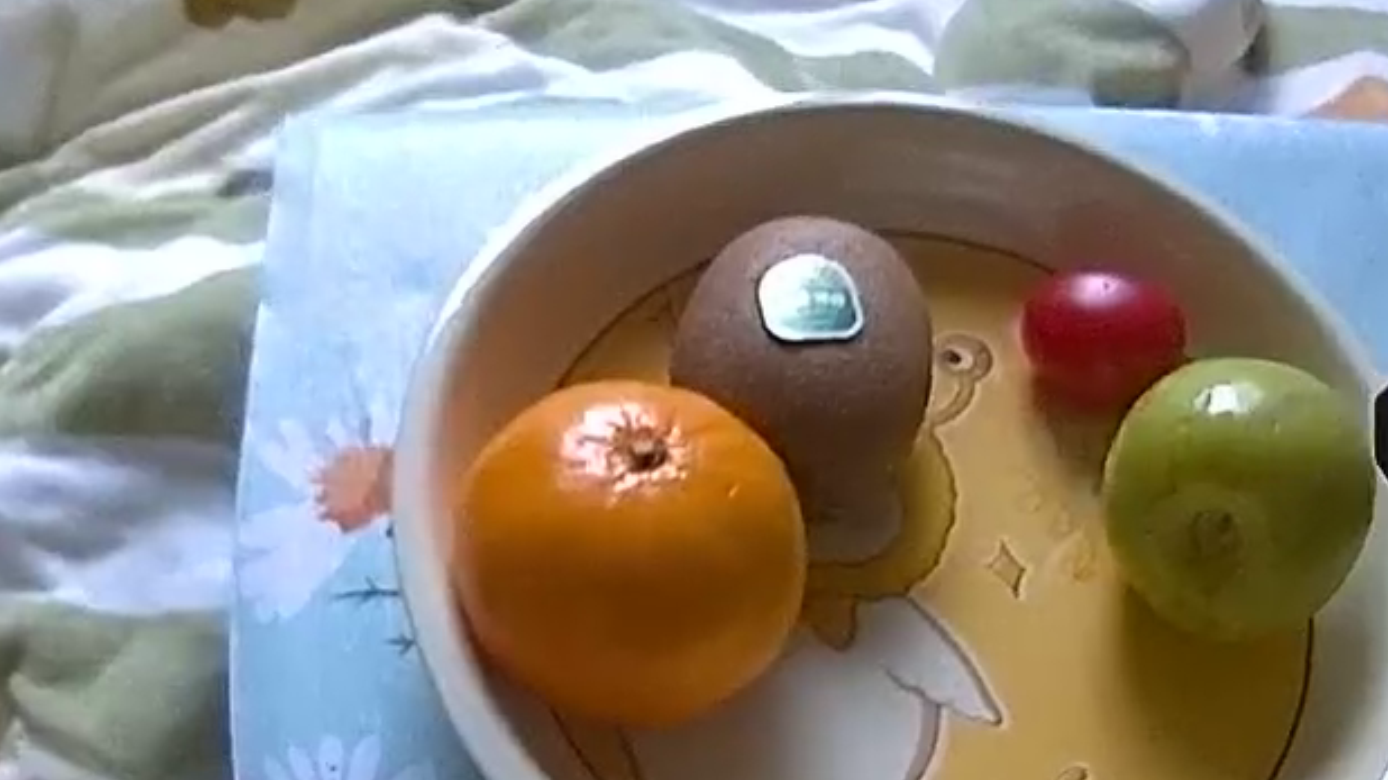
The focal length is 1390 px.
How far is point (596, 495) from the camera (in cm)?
21.2
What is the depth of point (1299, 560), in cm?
22.7
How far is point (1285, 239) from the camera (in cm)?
33.4
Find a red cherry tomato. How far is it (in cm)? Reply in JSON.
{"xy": [1101, 333], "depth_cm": 27.3}
